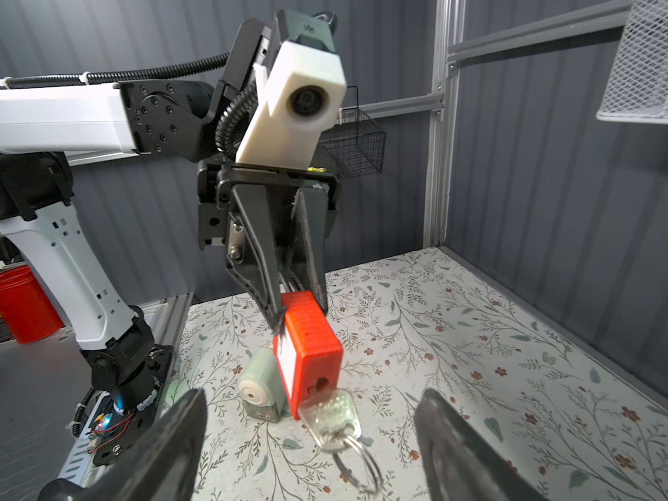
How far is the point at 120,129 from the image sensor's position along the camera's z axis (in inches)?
9.38

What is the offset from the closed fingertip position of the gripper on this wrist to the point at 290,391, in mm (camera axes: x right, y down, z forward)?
(-12, 14, 38)

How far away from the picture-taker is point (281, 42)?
0.13m

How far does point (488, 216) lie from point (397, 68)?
1.306ft

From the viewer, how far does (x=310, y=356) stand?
119 millimetres

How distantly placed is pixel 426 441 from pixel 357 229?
0.74 m

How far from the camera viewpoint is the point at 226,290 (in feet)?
2.58

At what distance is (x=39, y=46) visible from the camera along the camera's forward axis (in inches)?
18.55

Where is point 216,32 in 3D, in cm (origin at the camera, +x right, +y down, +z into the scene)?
(-23.9, -41.6, 54.5)

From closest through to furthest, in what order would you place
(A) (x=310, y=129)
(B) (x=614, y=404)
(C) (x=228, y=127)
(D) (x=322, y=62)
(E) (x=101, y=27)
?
1. (D) (x=322, y=62)
2. (A) (x=310, y=129)
3. (C) (x=228, y=127)
4. (B) (x=614, y=404)
5. (E) (x=101, y=27)

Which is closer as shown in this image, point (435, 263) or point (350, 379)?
point (350, 379)

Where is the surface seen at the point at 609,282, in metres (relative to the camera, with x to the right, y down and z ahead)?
(0.442, 0.048, 0.491)

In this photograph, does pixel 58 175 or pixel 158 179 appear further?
pixel 158 179

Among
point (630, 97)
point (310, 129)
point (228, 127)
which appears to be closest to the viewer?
point (310, 129)

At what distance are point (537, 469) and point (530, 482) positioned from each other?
2.0 centimetres

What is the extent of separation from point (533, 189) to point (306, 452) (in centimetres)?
59.8

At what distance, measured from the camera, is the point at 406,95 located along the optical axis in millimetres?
712

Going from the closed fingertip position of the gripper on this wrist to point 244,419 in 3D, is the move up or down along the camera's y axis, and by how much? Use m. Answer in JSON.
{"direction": "down", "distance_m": 0.202}

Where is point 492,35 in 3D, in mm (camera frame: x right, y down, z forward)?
(304, -388, 558)

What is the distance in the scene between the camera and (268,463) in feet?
1.27

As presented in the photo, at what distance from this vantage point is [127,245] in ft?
2.16

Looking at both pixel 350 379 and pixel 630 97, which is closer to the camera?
pixel 630 97

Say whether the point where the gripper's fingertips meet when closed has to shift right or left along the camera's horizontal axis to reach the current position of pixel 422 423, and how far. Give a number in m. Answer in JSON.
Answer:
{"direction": "right", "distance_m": 0.037}

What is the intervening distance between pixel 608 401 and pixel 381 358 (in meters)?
0.31

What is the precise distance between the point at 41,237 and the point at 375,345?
0.53 metres

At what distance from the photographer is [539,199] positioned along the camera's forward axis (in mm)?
572

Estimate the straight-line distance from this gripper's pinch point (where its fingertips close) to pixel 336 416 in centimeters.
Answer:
3.5
